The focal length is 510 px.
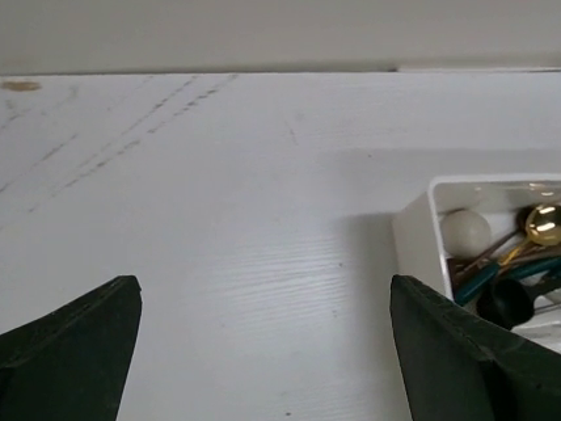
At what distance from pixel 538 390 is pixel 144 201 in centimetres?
40.4

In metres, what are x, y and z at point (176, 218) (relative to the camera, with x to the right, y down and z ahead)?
(-0.090, 0.007, 0.442)

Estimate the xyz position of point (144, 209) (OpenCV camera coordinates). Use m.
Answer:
(-0.115, -0.001, 0.437)

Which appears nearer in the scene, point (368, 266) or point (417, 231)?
point (417, 231)

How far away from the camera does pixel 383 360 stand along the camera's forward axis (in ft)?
1.49

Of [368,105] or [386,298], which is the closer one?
[386,298]

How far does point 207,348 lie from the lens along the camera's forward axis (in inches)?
16.52

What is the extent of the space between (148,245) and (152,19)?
18.0 centimetres

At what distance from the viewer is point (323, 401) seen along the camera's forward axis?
0.43m

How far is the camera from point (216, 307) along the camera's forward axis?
430 millimetres

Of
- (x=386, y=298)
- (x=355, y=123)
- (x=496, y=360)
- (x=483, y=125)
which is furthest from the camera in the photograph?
(x=483, y=125)

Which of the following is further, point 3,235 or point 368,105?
point 368,105

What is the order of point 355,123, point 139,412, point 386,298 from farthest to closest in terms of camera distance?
point 355,123, point 386,298, point 139,412

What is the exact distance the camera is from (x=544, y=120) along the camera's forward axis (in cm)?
57.9

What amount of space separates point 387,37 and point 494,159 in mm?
179

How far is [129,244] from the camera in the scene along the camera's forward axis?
42.6 centimetres

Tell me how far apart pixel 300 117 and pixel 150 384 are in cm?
27.7

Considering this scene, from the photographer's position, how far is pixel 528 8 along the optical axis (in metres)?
0.47

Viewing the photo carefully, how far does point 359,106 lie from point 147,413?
344 millimetres

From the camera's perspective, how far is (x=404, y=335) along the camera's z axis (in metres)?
0.13

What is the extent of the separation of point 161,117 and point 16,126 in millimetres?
120

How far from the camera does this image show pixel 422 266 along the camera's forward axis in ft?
1.40

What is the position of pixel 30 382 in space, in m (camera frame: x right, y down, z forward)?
(-0.042, 0.029, 0.085)
